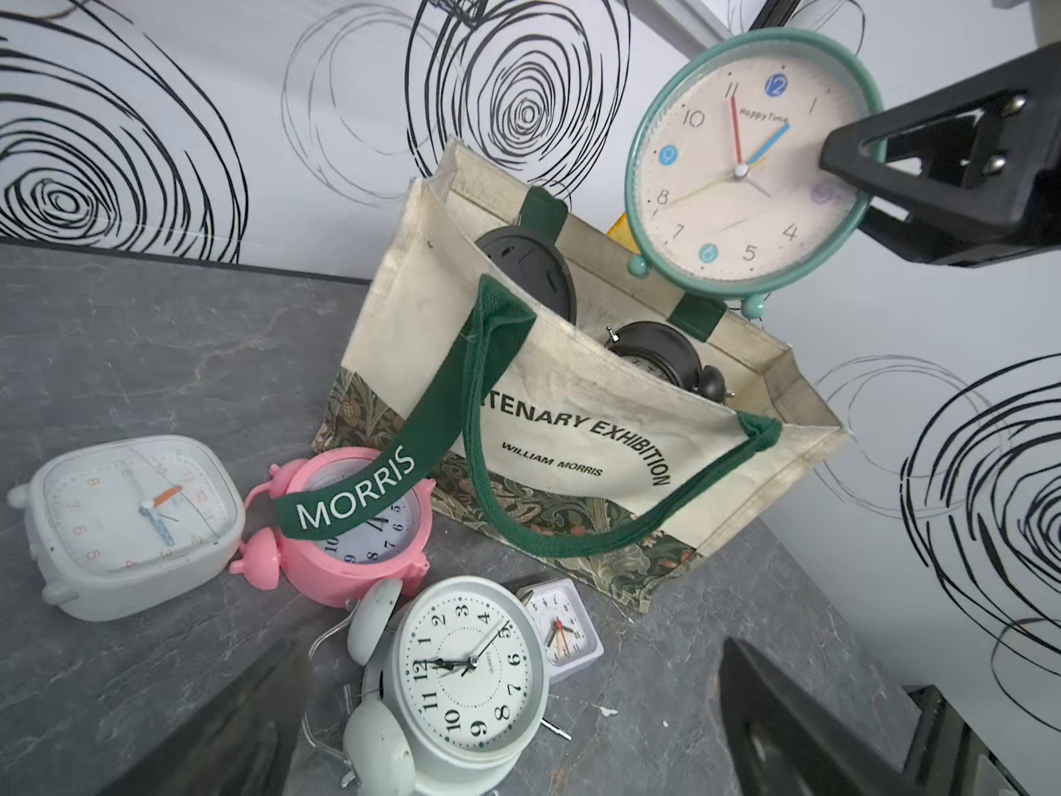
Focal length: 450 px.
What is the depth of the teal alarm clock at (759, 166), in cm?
22.7
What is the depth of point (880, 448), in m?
0.58
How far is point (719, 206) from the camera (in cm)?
24.7
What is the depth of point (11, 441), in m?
0.28
